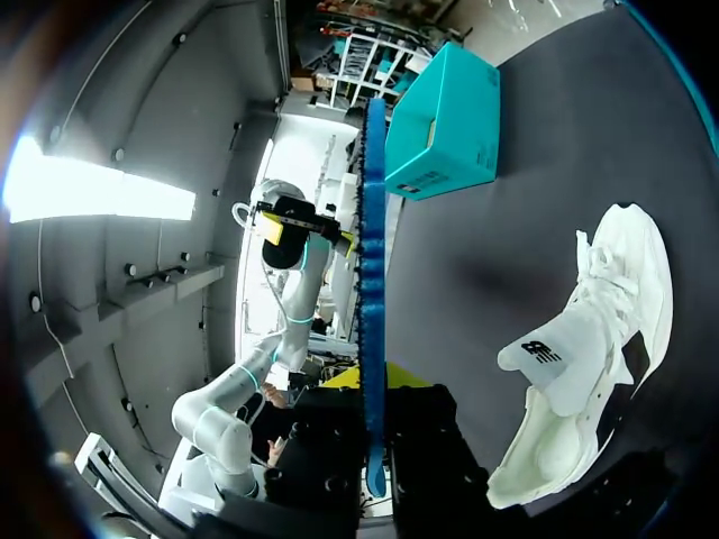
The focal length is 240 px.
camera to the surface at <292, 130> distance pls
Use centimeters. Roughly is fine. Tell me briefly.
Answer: The z-distance from the camera to the surface at <292, 130> is 399 centimeters.
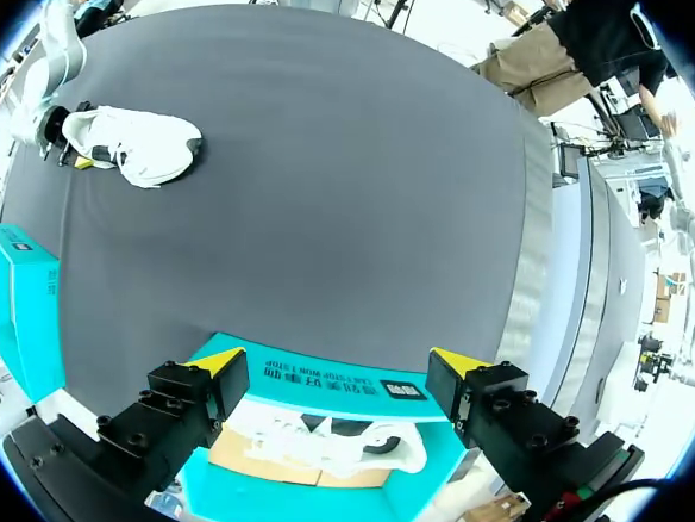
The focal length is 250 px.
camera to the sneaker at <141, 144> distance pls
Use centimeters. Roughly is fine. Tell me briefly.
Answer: The z-distance from the camera to the sneaker at <141, 144> is 22 centimeters.
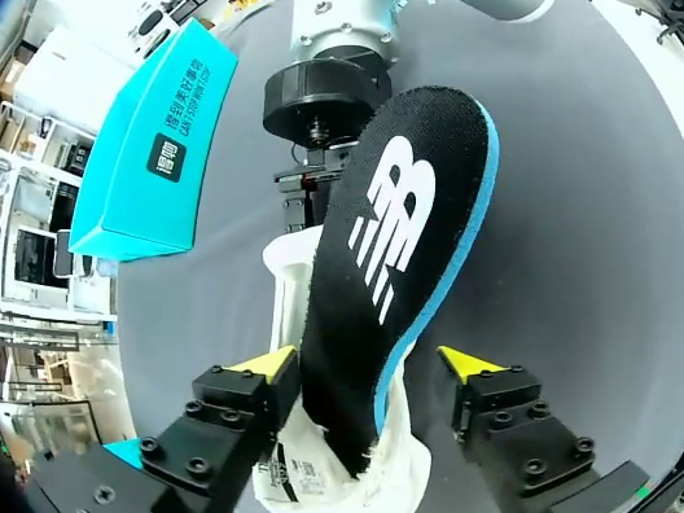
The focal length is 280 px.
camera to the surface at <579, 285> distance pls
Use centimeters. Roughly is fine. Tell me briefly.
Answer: The z-distance from the camera to the surface at <579, 285> is 16 centimeters.
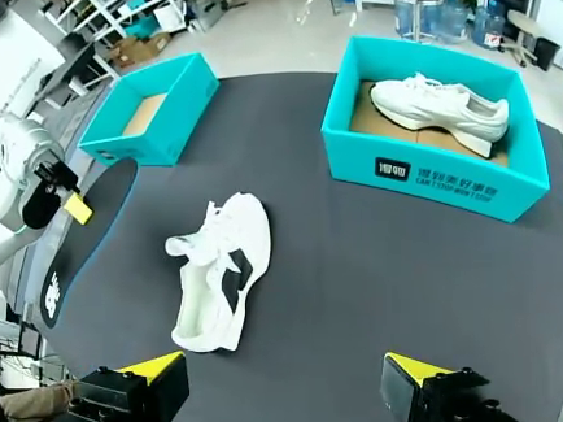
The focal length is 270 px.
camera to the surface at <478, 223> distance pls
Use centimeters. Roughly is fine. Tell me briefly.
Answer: The z-distance from the camera to the surface at <478, 223> is 40 centimeters.
